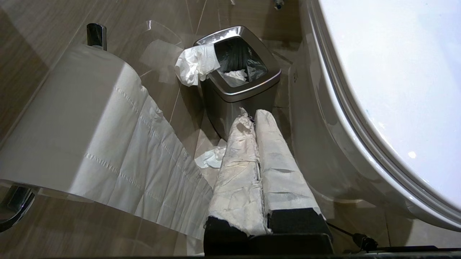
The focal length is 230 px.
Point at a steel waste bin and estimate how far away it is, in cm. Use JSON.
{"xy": [239, 90], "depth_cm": 54.7}
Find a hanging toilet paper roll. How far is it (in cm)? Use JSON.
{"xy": [72, 118], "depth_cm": 14.4}
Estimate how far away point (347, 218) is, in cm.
66.4
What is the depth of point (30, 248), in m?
0.217
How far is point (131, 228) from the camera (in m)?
0.410
